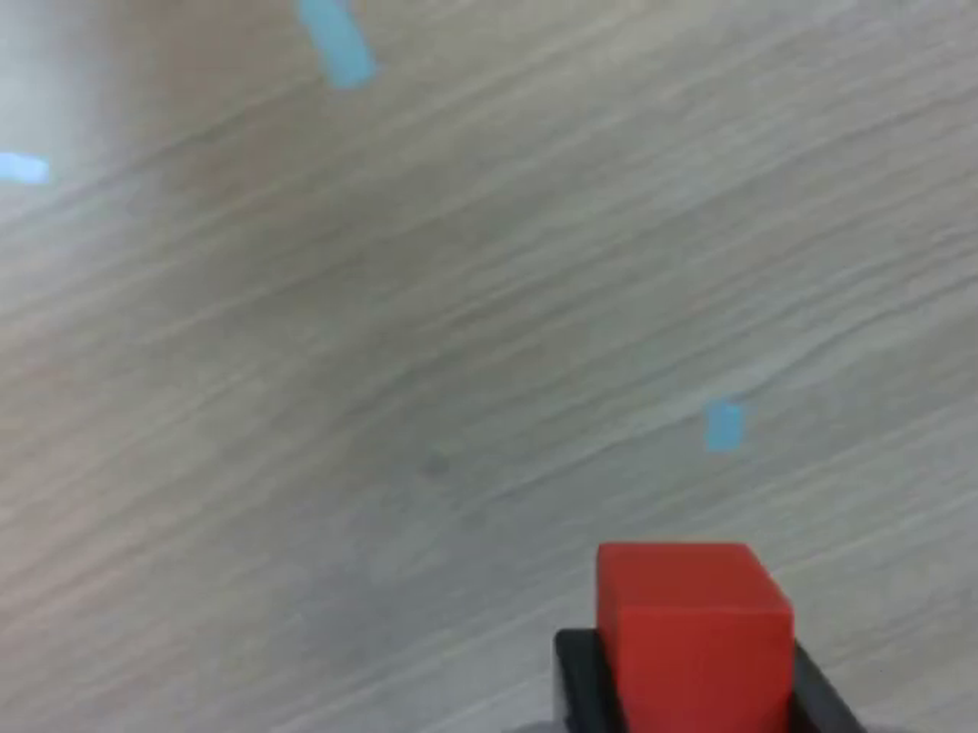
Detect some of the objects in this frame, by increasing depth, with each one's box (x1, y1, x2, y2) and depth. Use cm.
1. blue tape piece: [298, 0, 377, 89]; 24.6 cm
2. blue tape piece: [706, 402, 744, 452]; 27.9 cm

